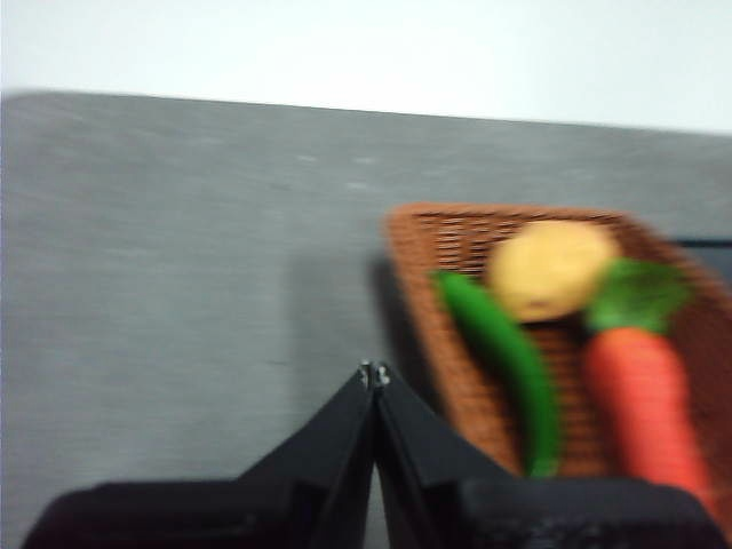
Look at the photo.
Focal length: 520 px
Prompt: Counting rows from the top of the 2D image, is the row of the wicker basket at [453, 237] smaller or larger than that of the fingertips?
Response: Smaller

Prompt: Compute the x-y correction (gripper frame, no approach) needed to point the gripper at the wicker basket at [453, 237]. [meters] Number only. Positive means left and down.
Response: [-0.056, 0.031]

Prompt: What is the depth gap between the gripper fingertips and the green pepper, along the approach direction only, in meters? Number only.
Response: 0.139

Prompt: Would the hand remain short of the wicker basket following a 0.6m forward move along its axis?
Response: No

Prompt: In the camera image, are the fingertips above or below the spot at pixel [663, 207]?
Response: Below

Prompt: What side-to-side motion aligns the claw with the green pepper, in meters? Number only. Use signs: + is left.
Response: -0.066

